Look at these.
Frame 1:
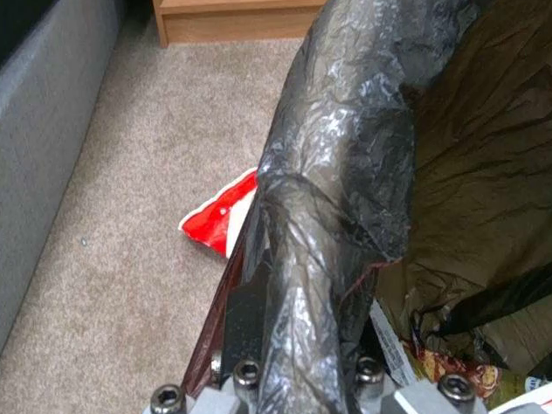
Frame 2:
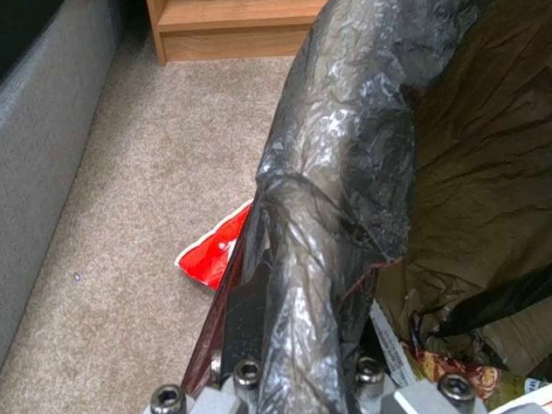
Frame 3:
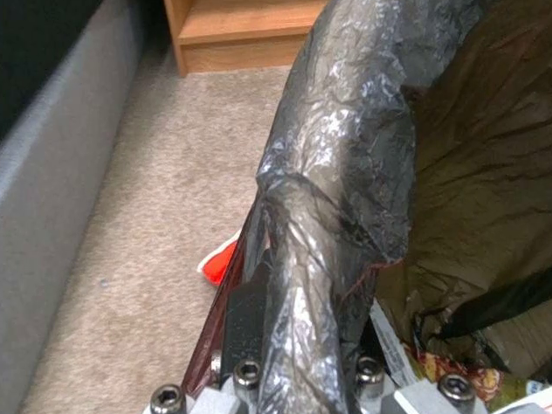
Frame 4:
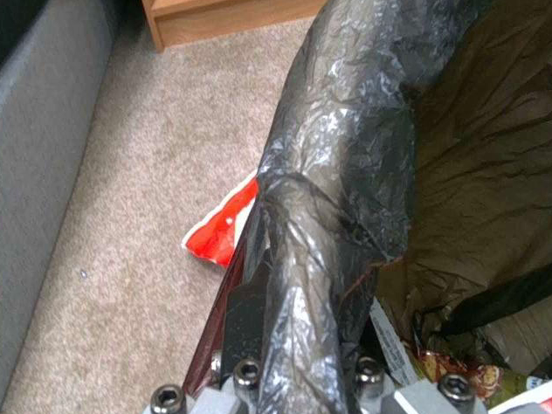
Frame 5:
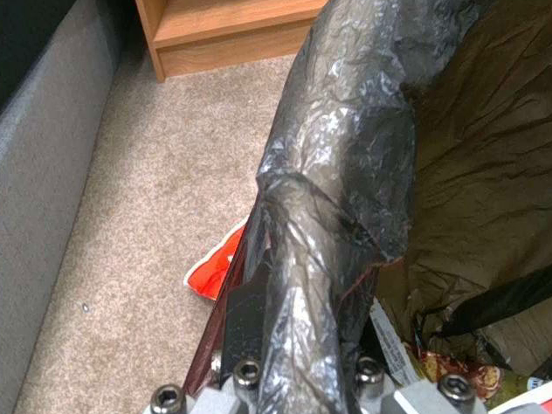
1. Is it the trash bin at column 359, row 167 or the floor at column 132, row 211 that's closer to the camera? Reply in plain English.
Weighing the trash bin at column 359, row 167 against the floor at column 132, row 211 for camera distance, the nearer is the trash bin.
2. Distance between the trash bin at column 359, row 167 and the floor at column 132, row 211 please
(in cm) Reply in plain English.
From the trash bin at column 359, row 167 to the floor at column 132, row 211 it is 61.3 cm.
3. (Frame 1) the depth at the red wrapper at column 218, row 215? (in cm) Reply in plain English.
From where the picture was taken, the red wrapper at column 218, row 215 is about 63.9 cm away.
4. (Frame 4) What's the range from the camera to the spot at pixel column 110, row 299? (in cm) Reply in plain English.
The z-distance from the camera to the spot at pixel column 110, row 299 is 55.5 cm.
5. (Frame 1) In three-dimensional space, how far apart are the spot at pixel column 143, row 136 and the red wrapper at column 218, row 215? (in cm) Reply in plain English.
The actual distance between the spot at pixel column 143, row 136 and the red wrapper at column 218, row 215 is close to 22.4 cm.
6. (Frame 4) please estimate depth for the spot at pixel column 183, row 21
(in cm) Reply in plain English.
The distance from the camera to the spot at pixel column 183, row 21 is 86.4 cm.
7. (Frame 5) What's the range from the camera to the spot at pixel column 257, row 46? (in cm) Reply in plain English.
The estimated depth of the spot at pixel column 257, row 46 from the camera is 87.0 cm.
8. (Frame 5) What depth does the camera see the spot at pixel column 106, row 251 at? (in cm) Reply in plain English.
From the lens, the spot at pixel column 106, row 251 is about 64.1 cm away.
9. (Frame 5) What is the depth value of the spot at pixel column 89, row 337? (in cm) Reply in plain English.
The spot at pixel column 89, row 337 sits 55.8 cm from the camera.
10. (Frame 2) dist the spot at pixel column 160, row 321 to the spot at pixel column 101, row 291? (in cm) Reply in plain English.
The real-world distance between the spot at pixel column 160, row 321 and the spot at pixel column 101, row 291 is approximately 10.0 cm.
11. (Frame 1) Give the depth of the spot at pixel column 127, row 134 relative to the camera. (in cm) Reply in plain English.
Measured from the camera, the spot at pixel column 127, row 134 is 76.9 cm away.
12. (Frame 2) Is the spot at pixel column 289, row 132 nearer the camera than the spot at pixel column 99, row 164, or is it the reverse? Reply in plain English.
Of the spot at pixel column 289, row 132 and the spot at pixel column 99, row 164, the camera is closer to the spot at pixel column 289, row 132.
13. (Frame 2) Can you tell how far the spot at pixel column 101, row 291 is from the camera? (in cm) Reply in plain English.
The camera is separated from the spot at pixel column 101, row 291 by 59.0 cm.
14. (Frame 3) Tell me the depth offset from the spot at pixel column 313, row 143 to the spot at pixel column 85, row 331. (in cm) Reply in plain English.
Subtracting the depth of the spot at pixel column 313, row 143 from that of the spot at pixel column 85, row 331 gives 45.5 cm.
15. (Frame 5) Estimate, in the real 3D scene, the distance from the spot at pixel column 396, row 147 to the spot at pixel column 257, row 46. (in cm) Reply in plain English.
The real-world distance between the spot at pixel column 396, row 147 and the spot at pixel column 257, row 46 is approximately 77.1 cm.
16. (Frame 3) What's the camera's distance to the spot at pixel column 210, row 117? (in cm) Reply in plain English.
From the lens, the spot at pixel column 210, row 117 is about 83.6 cm away.
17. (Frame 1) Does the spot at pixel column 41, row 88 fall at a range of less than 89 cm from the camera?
Yes
